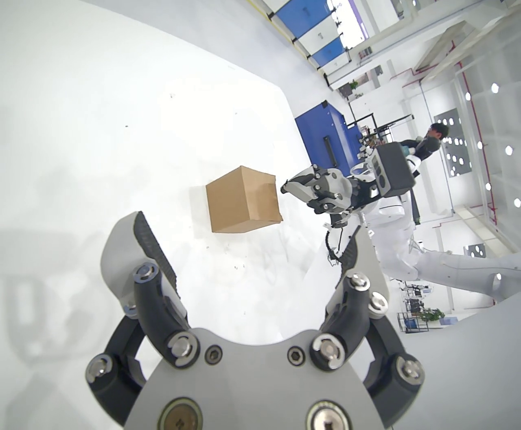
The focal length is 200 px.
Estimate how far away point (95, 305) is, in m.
0.17
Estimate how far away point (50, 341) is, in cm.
14.3
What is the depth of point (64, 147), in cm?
18.2
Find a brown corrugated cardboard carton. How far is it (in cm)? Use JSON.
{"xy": [243, 202], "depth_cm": 26.9}
